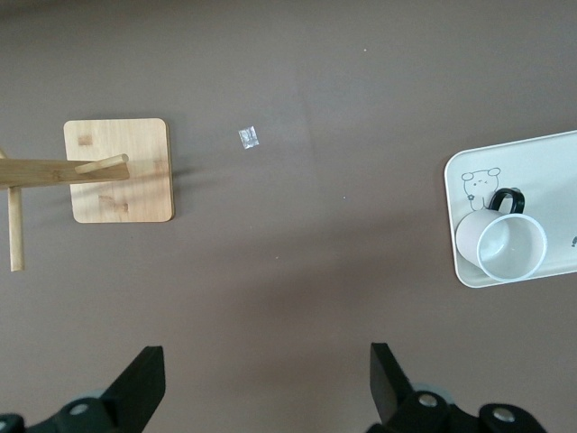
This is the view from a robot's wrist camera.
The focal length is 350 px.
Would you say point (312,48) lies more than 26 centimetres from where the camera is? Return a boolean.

true

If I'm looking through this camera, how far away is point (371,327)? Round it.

58 centimetres

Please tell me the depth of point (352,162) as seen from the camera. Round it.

54 centimetres

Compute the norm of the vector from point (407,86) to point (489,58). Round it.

12 centimetres

